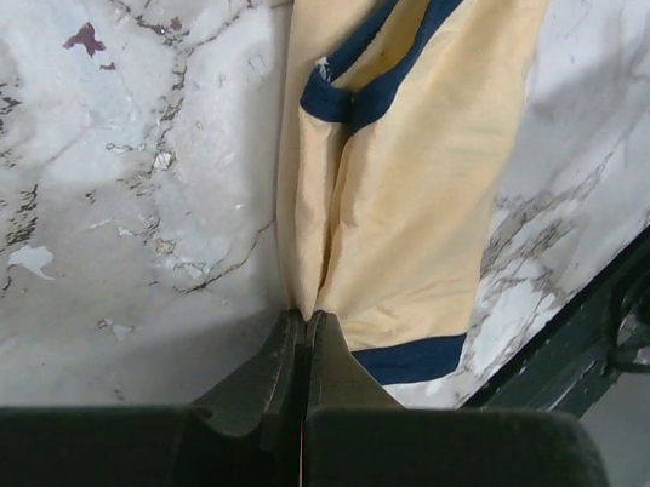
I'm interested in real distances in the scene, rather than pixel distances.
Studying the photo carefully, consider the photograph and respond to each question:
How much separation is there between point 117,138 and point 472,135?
0.102 m

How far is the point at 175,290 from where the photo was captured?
12.5cm

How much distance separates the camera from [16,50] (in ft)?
0.296

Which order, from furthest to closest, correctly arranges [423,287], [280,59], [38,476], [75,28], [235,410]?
[423,287] > [280,59] > [75,28] > [235,410] > [38,476]

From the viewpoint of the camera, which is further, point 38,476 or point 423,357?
point 423,357

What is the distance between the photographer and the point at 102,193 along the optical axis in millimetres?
107

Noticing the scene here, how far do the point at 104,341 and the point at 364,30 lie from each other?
0.102m

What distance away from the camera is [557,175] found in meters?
0.223

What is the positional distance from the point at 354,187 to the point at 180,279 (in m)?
0.053

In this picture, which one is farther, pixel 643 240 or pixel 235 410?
pixel 643 240

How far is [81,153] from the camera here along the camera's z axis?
102 millimetres

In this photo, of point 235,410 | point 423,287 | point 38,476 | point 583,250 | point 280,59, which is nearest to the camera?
point 38,476

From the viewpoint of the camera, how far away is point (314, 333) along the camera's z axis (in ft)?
0.388

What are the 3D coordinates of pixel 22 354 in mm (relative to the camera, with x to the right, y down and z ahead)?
(-69, 25, 108)

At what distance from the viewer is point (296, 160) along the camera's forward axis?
0.130 meters

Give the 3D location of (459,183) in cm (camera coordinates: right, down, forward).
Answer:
(4.3, -1.9, 15.3)

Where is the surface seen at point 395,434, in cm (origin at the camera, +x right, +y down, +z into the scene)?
(0.5, 1.3, 3.2)

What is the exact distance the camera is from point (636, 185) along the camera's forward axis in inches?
11.13

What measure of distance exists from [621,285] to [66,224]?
339 millimetres

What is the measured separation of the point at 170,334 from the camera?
12.9 cm

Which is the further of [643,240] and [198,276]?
[643,240]

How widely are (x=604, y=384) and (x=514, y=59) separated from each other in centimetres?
32.6

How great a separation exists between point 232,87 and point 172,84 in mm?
15
